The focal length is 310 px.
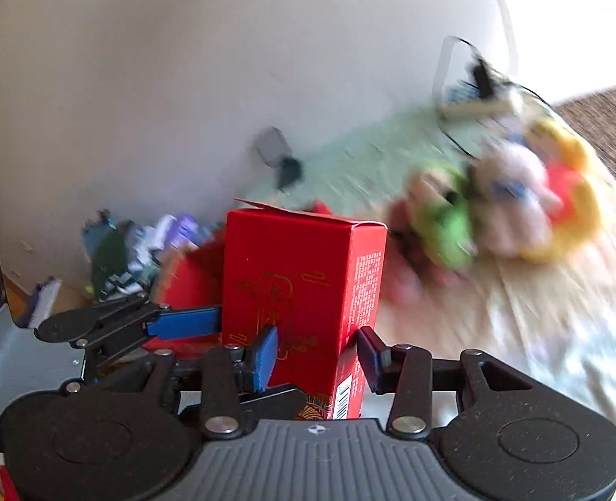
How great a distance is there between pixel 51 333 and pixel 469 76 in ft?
2.441

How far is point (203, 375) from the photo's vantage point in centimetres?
7.5

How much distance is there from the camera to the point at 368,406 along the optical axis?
292mm

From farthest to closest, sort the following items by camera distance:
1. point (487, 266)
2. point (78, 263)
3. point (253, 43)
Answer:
point (78, 263) > point (253, 43) > point (487, 266)

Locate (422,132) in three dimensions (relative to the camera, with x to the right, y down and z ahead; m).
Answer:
(0.225, -0.234, 0.568)

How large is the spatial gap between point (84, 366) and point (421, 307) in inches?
12.82

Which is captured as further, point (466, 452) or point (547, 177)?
point (547, 177)

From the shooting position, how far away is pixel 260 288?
14.7 cm

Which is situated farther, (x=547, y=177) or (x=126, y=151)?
(x=126, y=151)

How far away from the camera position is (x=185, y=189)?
3.039ft

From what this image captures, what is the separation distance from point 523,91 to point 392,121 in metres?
0.309

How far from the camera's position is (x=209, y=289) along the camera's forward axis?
0.564m

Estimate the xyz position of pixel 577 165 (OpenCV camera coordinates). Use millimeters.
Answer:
(265, -86, 220)

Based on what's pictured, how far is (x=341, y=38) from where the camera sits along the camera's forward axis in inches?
22.50

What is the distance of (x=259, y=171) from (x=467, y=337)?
716 mm

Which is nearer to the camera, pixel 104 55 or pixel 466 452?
pixel 466 452

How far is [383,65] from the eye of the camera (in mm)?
605

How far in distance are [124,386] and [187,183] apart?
93.3 cm

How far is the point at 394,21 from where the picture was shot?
523 millimetres

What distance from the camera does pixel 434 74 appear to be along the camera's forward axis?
1.958ft

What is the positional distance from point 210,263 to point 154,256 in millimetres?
483

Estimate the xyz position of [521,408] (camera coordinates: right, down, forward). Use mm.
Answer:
(47, 35, 52)

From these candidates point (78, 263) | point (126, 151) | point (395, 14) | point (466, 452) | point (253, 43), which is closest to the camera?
point (466, 452)
